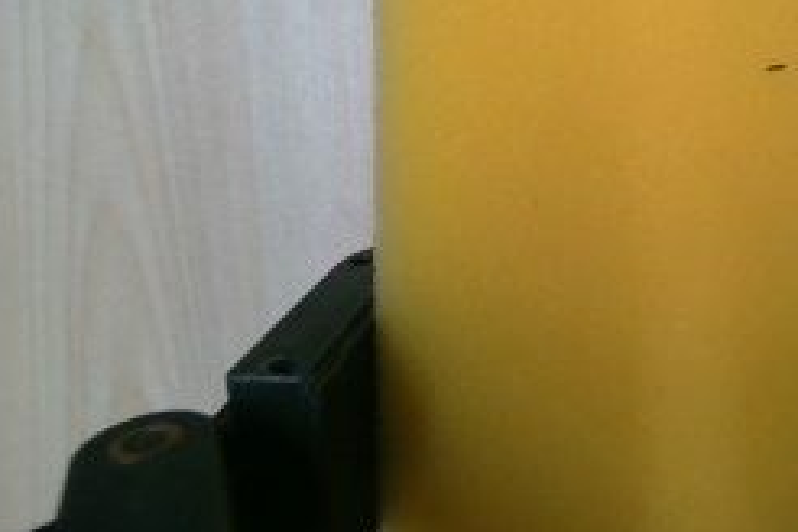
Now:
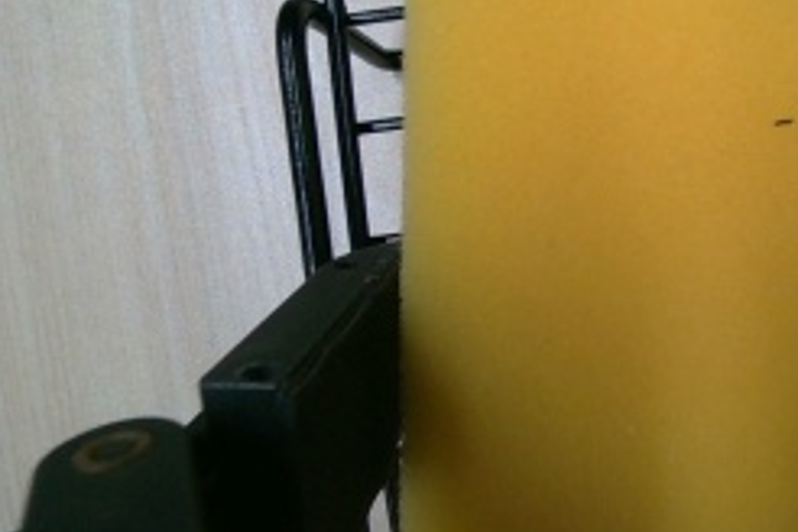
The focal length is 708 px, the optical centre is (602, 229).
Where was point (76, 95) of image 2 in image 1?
out of view
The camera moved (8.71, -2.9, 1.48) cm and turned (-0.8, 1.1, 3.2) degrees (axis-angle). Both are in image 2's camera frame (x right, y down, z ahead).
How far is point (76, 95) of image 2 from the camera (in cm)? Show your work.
Same point in image 1: out of view, so can't triangulate
Estimated depth ≈ 14.8 cm
